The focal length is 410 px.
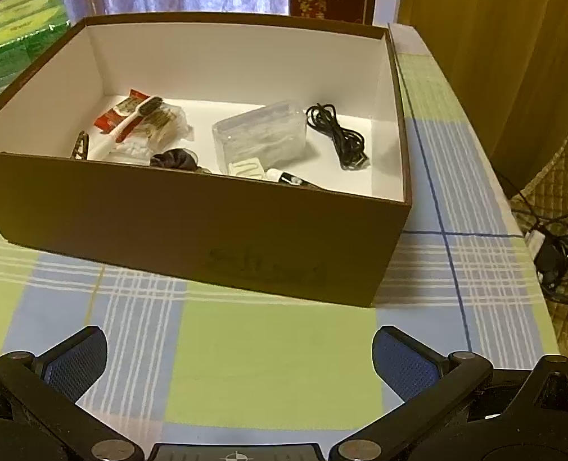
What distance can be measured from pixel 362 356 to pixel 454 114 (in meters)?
0.344

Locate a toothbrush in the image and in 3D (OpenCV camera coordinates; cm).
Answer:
(148, 108), at (-14.1, -13.0, 41.5)

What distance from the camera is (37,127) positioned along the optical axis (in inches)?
14.16

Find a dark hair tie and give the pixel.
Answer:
(175, 160)

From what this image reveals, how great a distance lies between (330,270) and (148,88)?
0.333m

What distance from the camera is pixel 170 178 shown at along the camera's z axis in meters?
0.239

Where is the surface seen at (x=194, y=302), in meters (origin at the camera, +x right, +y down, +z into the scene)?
(-0.068, 0.055, 0.313)

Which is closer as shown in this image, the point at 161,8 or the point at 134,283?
the point at 134,283

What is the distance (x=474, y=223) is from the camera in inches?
14.75

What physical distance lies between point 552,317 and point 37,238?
2.762ft

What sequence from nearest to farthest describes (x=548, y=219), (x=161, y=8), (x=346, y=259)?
(x=346, y=259) < (x=548, y=219) < (x=161, y=8)

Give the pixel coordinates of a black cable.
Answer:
(341, 135)

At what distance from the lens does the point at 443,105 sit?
19.50 inches

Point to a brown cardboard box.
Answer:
(192, 228)

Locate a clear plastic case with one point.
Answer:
[260, 135]

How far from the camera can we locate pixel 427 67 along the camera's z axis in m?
0.557

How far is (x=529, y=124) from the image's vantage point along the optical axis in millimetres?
813

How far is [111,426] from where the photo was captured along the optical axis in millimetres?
245

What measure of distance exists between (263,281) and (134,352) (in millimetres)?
109

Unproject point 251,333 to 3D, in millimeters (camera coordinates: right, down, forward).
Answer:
(-23, 75, 299)

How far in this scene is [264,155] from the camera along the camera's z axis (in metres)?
0.388

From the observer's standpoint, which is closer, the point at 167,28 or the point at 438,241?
the point at 438,241
